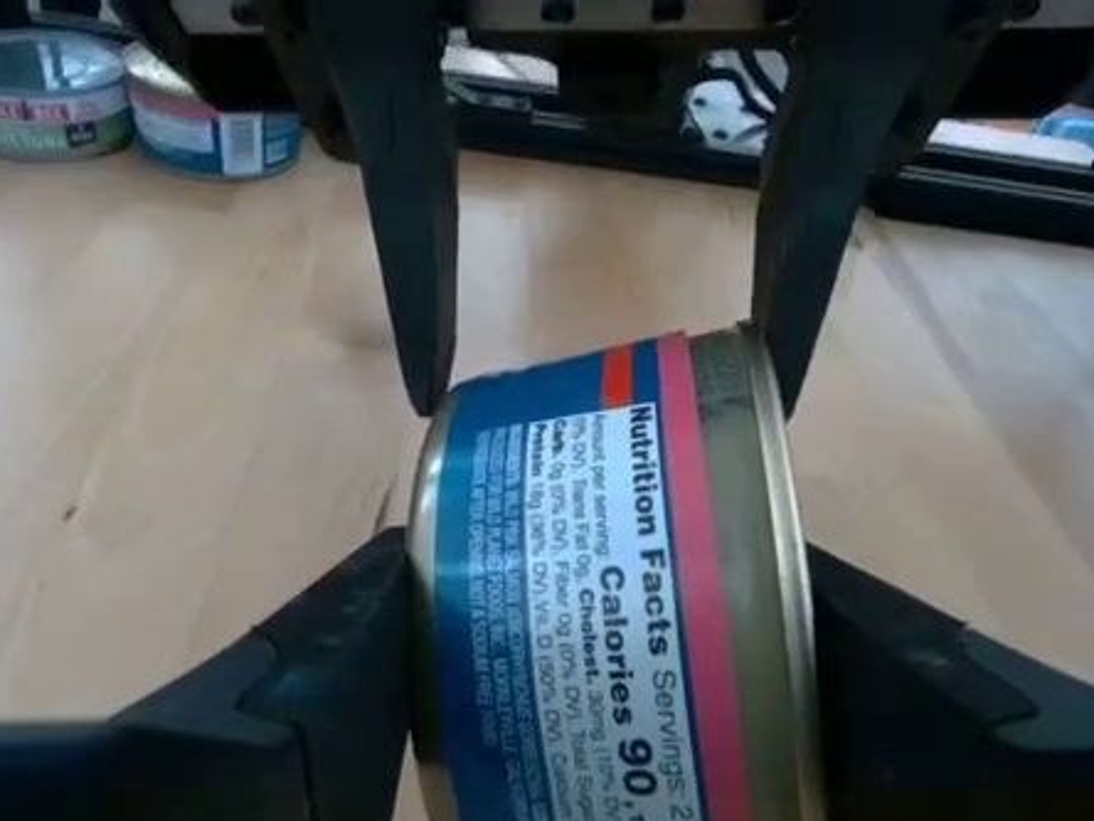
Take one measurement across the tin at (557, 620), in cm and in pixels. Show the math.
Physical span ≈ 4.3 cm
Edges: (419, 629), (808, 604)
Apparent span = √((808 - 419)² + (629 - 604)²) = 390 px
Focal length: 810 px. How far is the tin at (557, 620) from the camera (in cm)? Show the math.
Depth = focal length · physical span / apparent span = 810 · 4.3 / 390 = 8.9 cm
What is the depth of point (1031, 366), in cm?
36.9
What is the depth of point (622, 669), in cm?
8.5
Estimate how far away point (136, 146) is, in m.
0.42
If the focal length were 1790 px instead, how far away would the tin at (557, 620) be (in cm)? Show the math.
Depth = focal length · physical span / apparent span = 1790 · 4.3 / 390 = 19.7 cm
